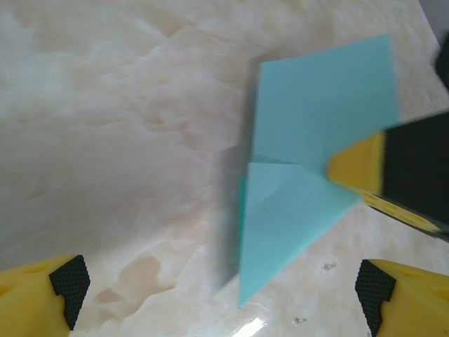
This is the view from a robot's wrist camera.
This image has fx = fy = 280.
Lateral offset direction of the paper @ (304, 88) relative to the TCP: left or right?
=> right
For pointing straight at the paper @ (304, 88), is the needed shift up or down in the camera frame?
=> up
Depth of the paper @ (304, 88) from the viewer in m? Digits only.
=> 0.217
